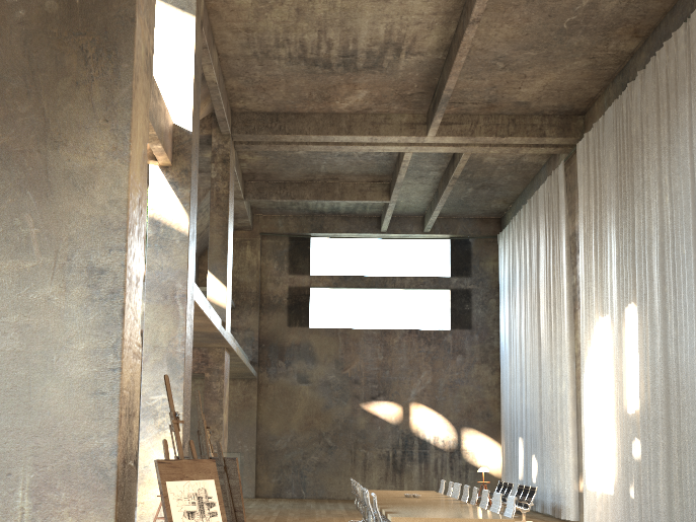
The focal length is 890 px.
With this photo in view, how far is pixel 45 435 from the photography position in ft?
18.2

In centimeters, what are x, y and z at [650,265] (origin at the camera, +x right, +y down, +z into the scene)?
(537, 10, 1626)

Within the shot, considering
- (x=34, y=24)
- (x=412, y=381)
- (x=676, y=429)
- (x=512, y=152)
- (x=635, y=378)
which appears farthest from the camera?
(x=412, y=381)

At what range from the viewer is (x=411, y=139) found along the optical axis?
21.2 metres

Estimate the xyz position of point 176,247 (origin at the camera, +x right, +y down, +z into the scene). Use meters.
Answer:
(-2.48, -0.19, 12.83)

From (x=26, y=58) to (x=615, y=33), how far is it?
1358 centimetres

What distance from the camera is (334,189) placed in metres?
26.3

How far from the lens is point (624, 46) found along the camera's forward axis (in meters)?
17.8

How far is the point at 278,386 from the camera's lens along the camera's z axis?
29085mm

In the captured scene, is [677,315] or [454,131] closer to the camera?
[677,315]

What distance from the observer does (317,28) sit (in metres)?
17.0

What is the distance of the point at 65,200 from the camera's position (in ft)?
19.3

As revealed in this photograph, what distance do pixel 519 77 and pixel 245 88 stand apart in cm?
579

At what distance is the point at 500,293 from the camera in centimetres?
2898

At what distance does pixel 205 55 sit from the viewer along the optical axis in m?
16.8

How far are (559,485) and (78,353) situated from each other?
58.3ft

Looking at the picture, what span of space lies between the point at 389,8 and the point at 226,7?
289cm

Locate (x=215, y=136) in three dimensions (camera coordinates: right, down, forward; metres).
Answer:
(-3.09, -2.87, 20.84)

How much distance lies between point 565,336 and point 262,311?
1139 centimetres

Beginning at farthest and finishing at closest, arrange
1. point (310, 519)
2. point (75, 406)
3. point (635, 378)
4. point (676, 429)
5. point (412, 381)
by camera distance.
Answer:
1. point (412, 381)
2. point (310, 519)
3. point (635, 378)
4. point (676, 429)
5. point (75, 406)

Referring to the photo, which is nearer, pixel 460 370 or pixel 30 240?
pixel 30 240

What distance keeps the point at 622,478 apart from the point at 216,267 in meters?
9.70

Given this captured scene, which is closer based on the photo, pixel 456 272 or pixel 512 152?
pixel 512 152
